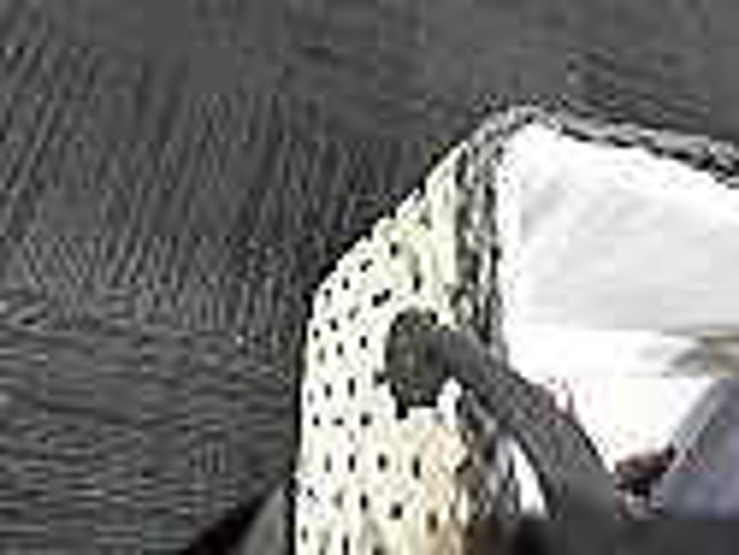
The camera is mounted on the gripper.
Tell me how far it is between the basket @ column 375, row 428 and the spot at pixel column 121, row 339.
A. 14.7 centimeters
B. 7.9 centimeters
A. 14.7 centimeters

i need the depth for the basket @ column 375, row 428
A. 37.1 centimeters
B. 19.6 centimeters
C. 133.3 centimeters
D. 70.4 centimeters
B. 19.6 centimeters

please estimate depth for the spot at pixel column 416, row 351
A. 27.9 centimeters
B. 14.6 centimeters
B. 14.6 centimeters

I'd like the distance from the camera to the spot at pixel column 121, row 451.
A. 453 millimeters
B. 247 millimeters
B. 247 millimeters

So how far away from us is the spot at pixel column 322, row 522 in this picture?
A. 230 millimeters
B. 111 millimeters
A. 230 millimeters

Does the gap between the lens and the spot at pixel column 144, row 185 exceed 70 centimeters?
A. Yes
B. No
B. No

